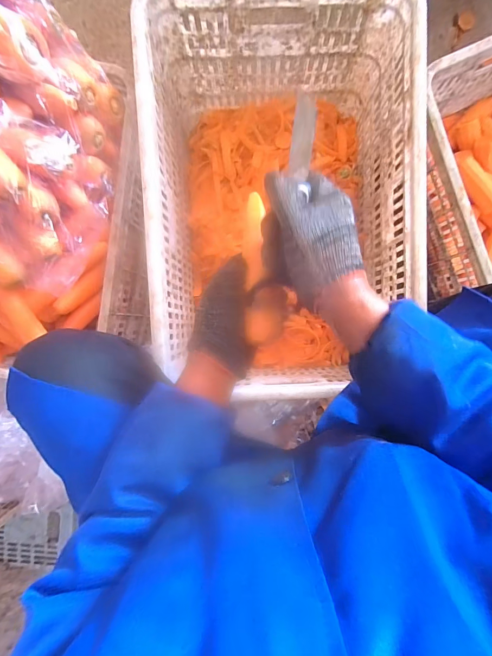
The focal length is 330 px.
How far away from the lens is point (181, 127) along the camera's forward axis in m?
0.749

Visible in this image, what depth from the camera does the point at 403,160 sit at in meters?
0.537

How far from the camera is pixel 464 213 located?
0.551 meters

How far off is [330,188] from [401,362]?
167 millimetres

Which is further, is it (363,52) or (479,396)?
(363,52)

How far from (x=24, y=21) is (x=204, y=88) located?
0.356 meters

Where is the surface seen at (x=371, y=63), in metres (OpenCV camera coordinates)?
(0.234, -0.485, 0.642)

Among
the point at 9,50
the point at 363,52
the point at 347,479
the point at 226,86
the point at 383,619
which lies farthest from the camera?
the point at 226,86

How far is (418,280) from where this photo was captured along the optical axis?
50.7 centimetres

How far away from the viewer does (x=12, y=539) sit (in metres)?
0.858

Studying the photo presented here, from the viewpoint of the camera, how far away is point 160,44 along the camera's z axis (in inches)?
22.94

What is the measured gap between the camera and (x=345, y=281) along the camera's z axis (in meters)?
0.287

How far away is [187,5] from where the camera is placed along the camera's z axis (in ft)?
1.768

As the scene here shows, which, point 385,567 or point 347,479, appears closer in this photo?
point 385,567

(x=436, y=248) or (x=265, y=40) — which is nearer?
(x=265, y=40)

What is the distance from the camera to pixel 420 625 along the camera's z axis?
143mm

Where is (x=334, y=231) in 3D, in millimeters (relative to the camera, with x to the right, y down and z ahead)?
(76, -81, 285)

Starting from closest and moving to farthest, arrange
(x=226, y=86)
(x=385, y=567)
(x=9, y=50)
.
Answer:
1. (x=385, y=567)
2. (x=9, y=50)
3. (x=226, y=86)

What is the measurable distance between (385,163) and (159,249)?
432 mm

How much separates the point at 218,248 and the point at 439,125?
0.452m

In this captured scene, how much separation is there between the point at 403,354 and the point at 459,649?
0.617 feet

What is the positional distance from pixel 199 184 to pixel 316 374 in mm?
495

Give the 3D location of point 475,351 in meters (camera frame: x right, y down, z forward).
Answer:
(0.204, 0.022, 0.285)
